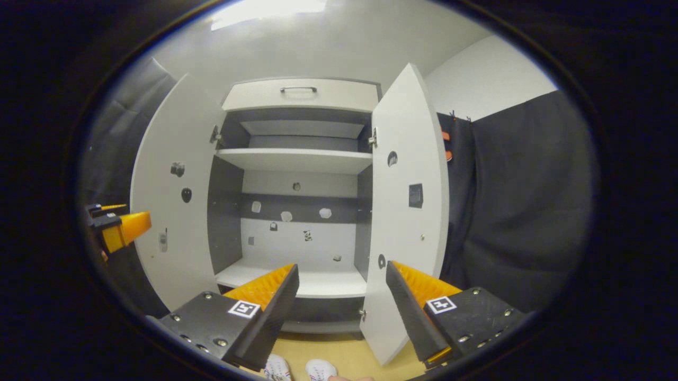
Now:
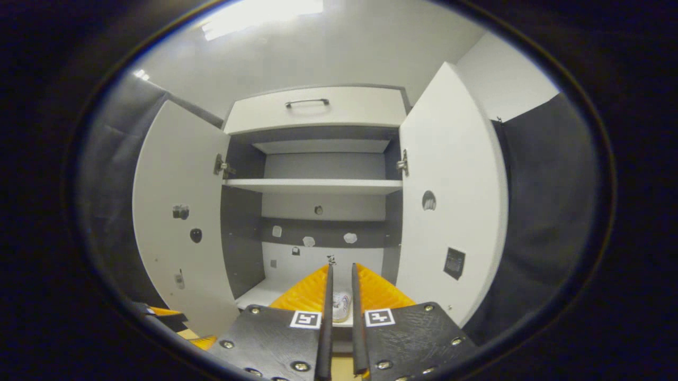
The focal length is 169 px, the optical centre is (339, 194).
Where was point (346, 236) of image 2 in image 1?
[322, 211]
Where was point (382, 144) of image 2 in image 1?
[357, 129]
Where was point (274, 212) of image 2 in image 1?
[254, 188]
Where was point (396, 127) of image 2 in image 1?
[369, 112]
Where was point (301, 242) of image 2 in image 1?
[279, 217]
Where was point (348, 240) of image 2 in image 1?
[323, 215]
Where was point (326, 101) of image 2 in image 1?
[314, 89]
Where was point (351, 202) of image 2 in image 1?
[326, 181]
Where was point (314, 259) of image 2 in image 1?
[290, 235]
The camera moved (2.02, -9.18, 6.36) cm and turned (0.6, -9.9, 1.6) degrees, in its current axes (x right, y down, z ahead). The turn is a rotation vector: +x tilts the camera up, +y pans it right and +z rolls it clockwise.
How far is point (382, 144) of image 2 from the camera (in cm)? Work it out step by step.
Same point in image 1: (357, 129)
Lens distortion: too large to triangulate
Depth by eye: about 52.9 cm
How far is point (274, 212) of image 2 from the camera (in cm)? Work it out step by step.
Same point in image 1: (254, 188)
Lens distortion: too large to triangulate
Depth by eye: about 63.9 cm
